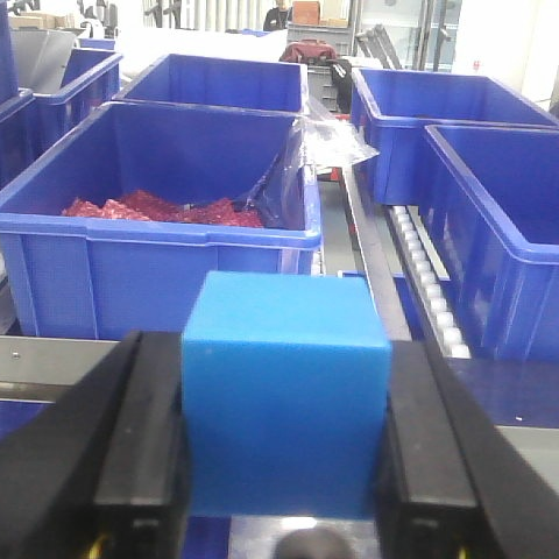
Q: Could you check which is nearer to the camera, the blue bin at (394, 101) or the blue block at (288, 352)?
A: The nearer one is the blue block.
Q: How far is the blue block at (288, 352) located from the blue bin at (394, 101)?
A: Roughly 1338 mm in a straight line.
Q: Give your best guess for how wide the blue block at (288, 352) is.
A: 32 mm wide.
